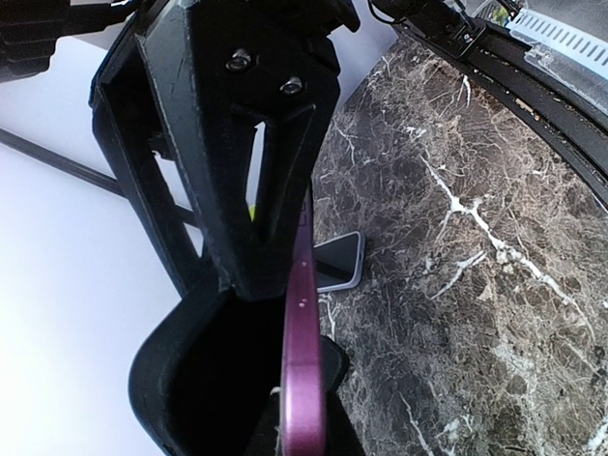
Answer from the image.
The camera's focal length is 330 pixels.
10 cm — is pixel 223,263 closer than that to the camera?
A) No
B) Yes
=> B
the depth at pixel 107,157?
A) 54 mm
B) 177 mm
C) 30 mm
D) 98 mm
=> D
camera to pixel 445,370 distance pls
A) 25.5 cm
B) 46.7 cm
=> A
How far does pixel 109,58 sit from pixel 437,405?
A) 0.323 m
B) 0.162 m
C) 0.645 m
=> A
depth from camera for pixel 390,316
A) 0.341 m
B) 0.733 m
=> A
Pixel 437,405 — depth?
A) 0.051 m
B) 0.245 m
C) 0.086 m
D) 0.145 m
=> B
